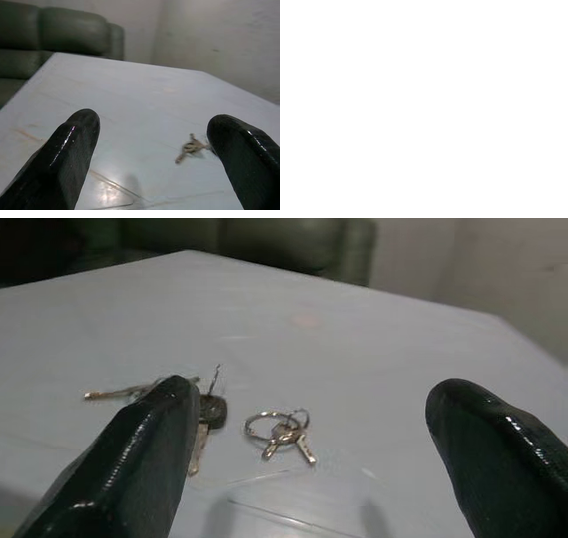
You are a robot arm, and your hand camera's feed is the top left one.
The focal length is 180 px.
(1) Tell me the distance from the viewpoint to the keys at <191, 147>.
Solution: 11.1 inches
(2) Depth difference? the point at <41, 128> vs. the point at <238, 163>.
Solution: 7.8 inches
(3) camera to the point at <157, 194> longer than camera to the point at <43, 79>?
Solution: No
